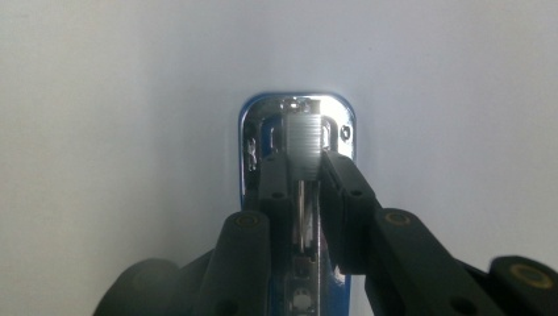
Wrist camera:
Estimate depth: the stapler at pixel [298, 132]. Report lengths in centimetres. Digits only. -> 10.1
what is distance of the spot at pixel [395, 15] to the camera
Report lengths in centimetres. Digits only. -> 14.4
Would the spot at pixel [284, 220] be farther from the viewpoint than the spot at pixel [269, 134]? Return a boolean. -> False
